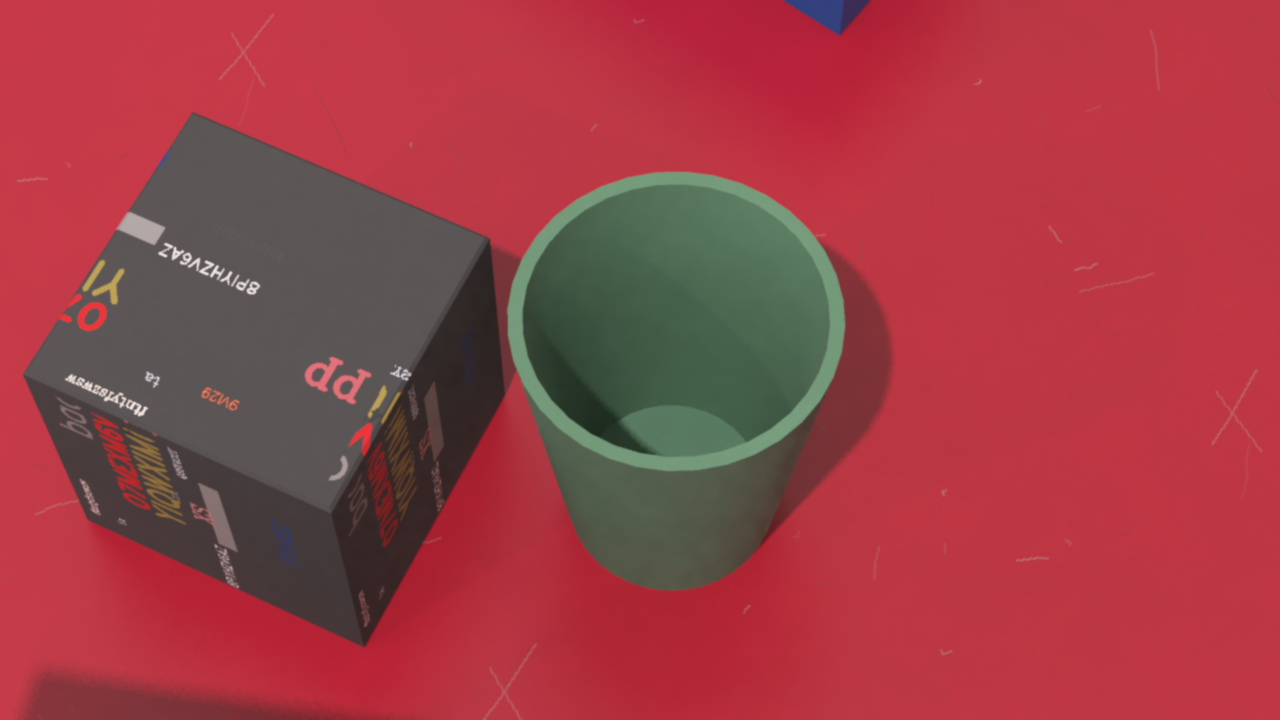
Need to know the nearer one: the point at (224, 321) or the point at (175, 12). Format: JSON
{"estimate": "point at (224, 321)"}
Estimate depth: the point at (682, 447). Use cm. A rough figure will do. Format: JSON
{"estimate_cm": 63}
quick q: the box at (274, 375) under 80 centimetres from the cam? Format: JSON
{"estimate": true}
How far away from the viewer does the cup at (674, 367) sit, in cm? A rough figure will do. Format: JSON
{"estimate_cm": 62}
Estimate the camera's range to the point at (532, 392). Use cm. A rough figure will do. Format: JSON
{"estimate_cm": 55}
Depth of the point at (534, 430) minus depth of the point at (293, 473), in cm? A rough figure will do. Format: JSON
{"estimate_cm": 9}
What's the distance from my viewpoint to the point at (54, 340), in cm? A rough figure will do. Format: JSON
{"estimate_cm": 56}
